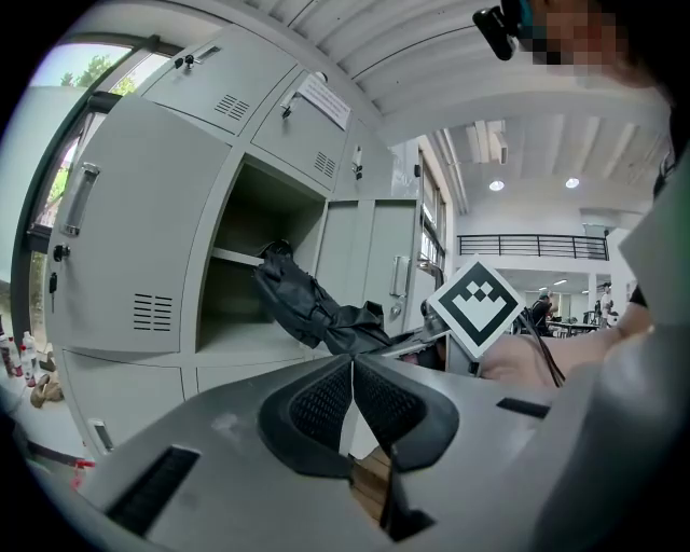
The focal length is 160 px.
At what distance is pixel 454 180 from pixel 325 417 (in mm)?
6599

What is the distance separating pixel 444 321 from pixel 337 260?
1.014 feet

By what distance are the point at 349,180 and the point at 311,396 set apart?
575 mm

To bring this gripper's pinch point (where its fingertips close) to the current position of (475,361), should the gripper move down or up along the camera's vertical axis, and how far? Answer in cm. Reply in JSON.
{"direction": "down", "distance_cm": 2.0}

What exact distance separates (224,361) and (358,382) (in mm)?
320

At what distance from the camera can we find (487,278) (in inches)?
4.51

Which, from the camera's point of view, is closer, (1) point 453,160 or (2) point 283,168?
(2) point 283,168

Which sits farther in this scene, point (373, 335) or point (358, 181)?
point (358, 181)

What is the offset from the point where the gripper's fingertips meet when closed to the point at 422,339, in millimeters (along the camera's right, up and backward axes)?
(62, -6, -28)

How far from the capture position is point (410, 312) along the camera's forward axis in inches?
13.55

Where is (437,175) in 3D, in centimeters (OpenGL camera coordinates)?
(277.4, 309.3, -417.5)

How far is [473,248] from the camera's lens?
5453 mm

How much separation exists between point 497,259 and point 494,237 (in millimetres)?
857

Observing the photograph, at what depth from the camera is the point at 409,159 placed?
2.04 m

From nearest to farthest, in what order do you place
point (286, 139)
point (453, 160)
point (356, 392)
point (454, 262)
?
point (356, 392) → point (286, 139) → point (453, 160) → point (454, 262)

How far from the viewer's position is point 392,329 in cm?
34.3

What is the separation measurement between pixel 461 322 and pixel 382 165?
2.471 ft

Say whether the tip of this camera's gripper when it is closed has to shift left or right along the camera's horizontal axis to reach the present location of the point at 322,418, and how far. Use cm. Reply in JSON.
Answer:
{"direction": "left", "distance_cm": 2.0}

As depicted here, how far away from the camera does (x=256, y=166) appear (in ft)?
0.99

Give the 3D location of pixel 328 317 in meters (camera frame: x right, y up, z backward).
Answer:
(-0.023, -0.052, -0.194)

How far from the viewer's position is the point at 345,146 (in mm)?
474

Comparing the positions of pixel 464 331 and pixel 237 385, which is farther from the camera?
pixel 464 331

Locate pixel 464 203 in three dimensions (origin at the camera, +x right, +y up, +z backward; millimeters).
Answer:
(4578, 2830, -5259)

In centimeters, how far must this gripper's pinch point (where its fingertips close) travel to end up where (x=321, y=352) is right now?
30.1

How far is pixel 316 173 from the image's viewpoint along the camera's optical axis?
1.321 feet

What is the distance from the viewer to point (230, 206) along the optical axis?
0.54 m

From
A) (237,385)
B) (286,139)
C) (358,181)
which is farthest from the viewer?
(358,181)
